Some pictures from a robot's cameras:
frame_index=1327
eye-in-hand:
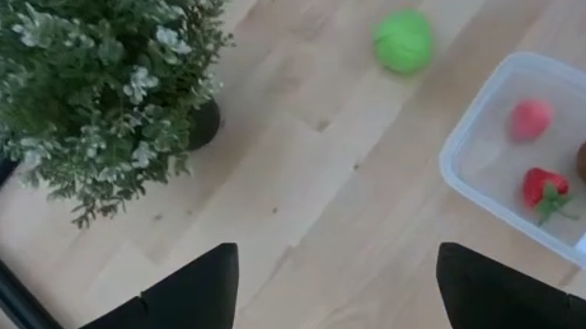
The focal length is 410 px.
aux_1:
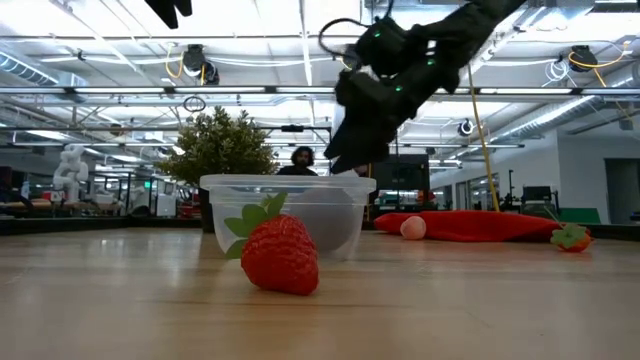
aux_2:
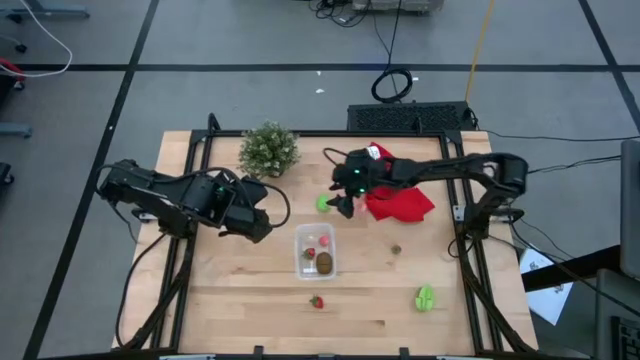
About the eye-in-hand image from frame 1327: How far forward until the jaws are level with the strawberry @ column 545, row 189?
Something like 0.197 meters.
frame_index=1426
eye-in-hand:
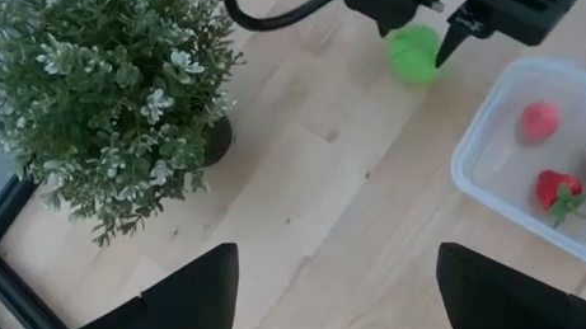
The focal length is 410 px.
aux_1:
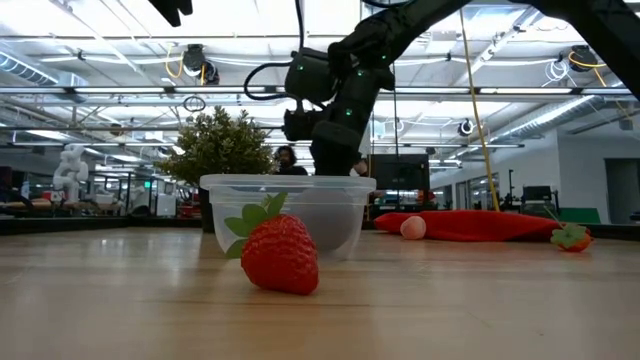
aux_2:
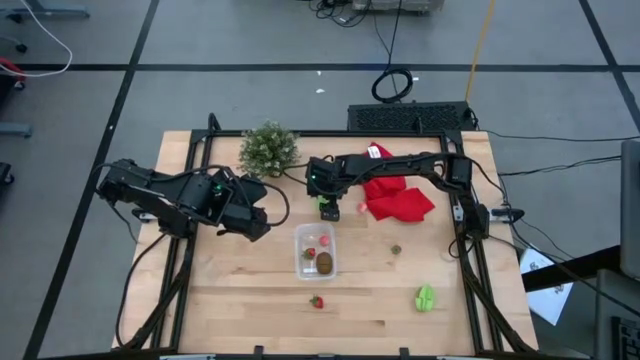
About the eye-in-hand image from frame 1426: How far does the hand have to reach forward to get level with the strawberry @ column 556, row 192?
Roughly 0.198 meters ahead of the tips.
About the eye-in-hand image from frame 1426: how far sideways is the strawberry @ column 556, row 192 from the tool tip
0.183 meters right or so.
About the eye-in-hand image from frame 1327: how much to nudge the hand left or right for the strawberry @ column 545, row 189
Should be 0.174 meters right.
